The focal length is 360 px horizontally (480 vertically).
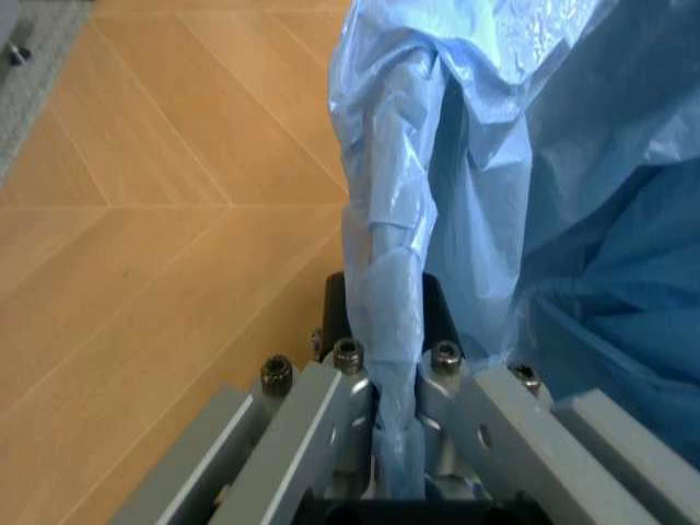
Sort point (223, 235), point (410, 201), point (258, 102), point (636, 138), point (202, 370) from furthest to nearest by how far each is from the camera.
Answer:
point (258, 102)
point (223, 235)
point (202, 370)
point (636, 138)
point (410, 201)

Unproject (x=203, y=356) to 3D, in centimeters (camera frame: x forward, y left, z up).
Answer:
(46.9, 18.8, -8.9)

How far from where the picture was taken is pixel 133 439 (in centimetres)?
43.2

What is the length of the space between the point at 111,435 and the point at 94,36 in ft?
2.13

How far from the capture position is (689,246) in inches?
6.23

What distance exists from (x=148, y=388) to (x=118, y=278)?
145 millimetres

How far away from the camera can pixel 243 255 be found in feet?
1.73

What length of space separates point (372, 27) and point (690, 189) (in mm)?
161

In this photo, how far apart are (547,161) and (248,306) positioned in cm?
40.9

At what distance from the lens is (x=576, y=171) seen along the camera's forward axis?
0.17 metres

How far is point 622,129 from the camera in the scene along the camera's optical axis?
0.502ft

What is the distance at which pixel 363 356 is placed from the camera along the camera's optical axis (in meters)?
0.10

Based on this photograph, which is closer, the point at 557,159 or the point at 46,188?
the point at 557,159

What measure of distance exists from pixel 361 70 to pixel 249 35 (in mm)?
738

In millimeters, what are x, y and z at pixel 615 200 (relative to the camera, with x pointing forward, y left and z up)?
(176, -136, 25)

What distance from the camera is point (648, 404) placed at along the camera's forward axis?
176 mm

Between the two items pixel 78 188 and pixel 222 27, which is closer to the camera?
pixel 78 188

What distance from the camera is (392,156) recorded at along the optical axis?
0.258ft

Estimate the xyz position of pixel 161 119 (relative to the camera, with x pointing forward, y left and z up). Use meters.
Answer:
(0.639, 0.335, 0.200)

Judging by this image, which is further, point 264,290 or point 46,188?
point 46,188

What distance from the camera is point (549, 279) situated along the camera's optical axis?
20.6 cm

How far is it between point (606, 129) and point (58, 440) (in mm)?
584

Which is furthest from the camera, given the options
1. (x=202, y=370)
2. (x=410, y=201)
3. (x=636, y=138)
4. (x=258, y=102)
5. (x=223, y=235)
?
(x=258, y=102)
